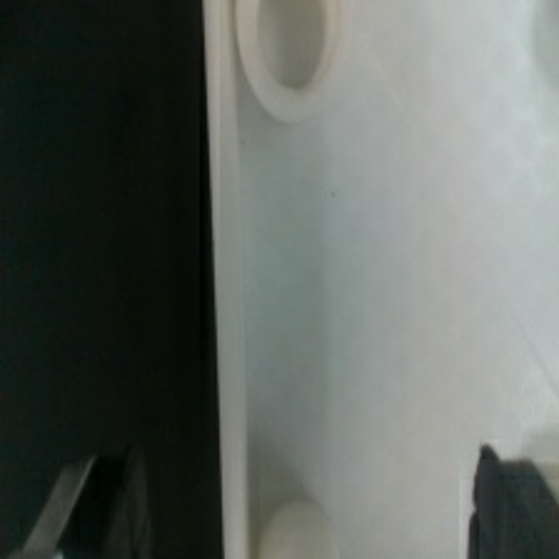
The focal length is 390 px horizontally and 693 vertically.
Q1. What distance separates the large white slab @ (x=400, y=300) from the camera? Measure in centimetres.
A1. 14.6 centimetres

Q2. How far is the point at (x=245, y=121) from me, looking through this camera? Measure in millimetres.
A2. 139 millimetres

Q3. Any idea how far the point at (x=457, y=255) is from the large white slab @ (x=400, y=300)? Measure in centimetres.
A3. 2.3 centimetres

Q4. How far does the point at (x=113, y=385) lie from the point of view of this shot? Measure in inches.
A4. 5.9 inches

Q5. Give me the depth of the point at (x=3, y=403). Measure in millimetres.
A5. 150 millimetres

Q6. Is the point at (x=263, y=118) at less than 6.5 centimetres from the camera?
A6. nope

